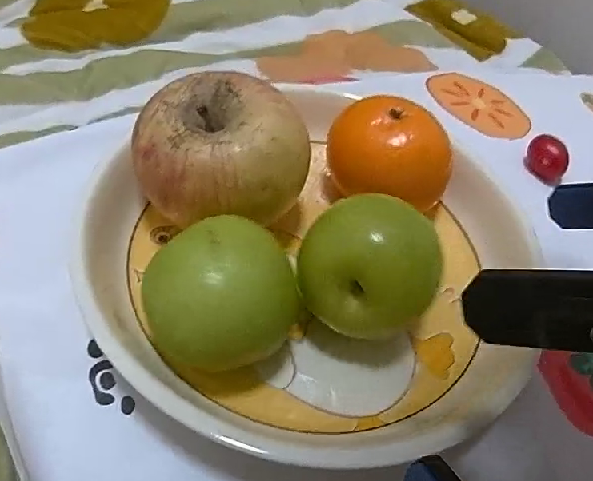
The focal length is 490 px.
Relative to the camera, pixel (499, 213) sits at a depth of 224 mm.
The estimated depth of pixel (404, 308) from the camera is 164 mm.
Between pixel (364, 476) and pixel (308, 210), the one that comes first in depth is pixel (364, 476).
